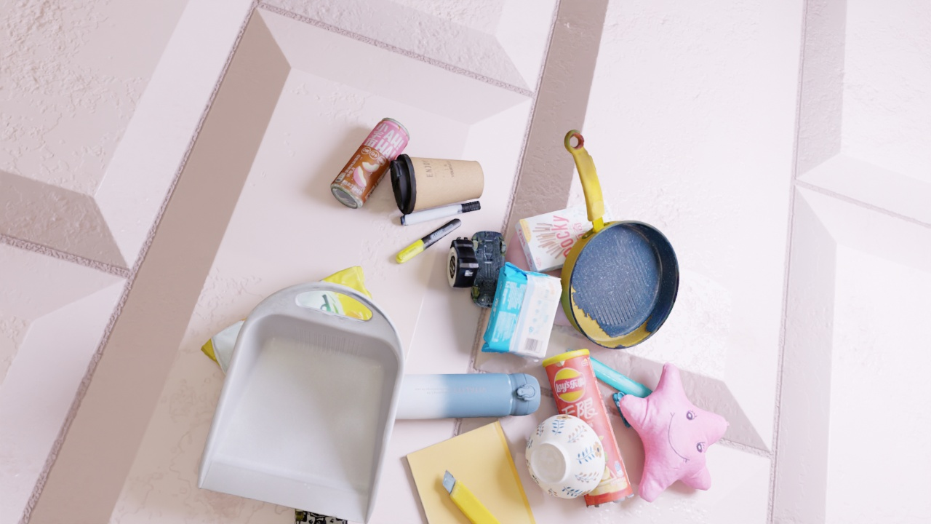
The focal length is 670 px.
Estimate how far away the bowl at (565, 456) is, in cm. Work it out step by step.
Edge pixels: (565, 414), (565, 498)
Physical span parallel to the image plane ≈ 11.6 cm
Span in pixels = 498 - 414 = 84 px
Depth = focal length · physical span / span in pixels = 670 · 11.6 / 84 = 92.5 cm
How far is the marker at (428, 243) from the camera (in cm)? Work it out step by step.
Edge pixels: (396, 261), (460, 220)
Physical span parallel to the image plane ≈ 11.9 cm
Span in pixels = √((460 - 396)² + (261 - 220)²) = 76 px
Depth = focal length · physical span / span in pixels = 670 · 11.9 / 76 = 104.9 cm
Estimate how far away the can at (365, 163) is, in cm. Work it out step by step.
Edge pixels: (399, 122), (341, 202)
Physical span parallel to the image plane ≈ 15.4 cm
Span in pixels = √((399 - 341)² + (202 - 122)²) = 99 px
Depth = focal length · physical span / span in pixels = 670 · 15.4 / 99 = 104.2 cm
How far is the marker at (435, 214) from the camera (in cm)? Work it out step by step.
Edge pixels: (400, 221), (480, 203)
Physical span parallel to the image plane ≈ 12.9 cm
Span in pixels = √((480 - 400)² + (221 - 203)²) = 82 px
Depth = focal length · physical span / span in pixels = 670 · 12.9 / 82 = 105.4 cm
